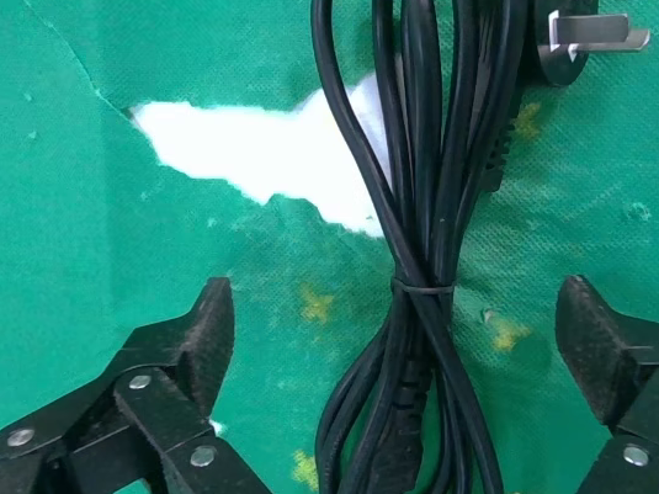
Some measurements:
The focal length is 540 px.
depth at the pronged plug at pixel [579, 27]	0.13 metres
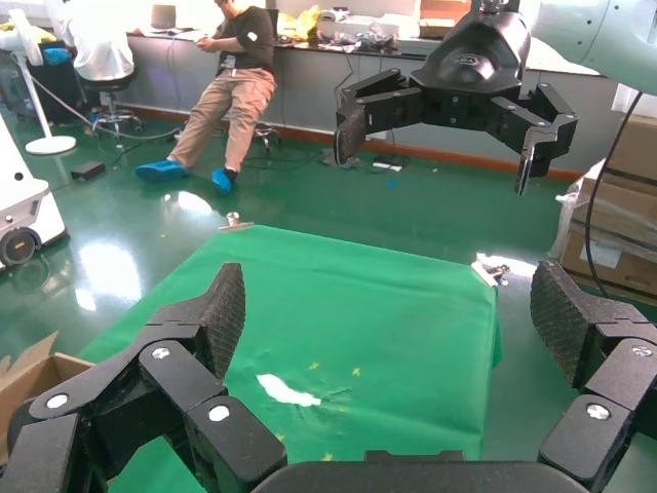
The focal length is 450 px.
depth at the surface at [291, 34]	3.25 metres
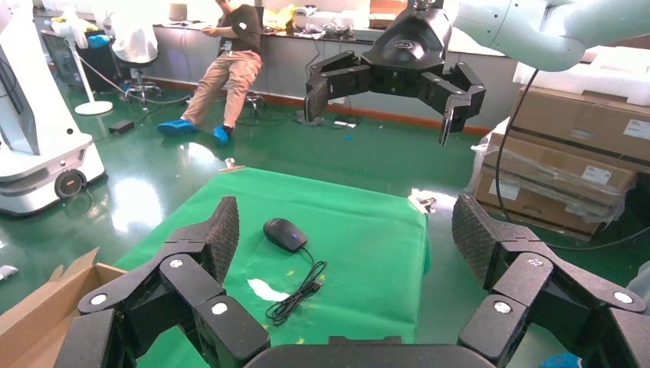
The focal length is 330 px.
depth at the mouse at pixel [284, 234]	0.72 metres
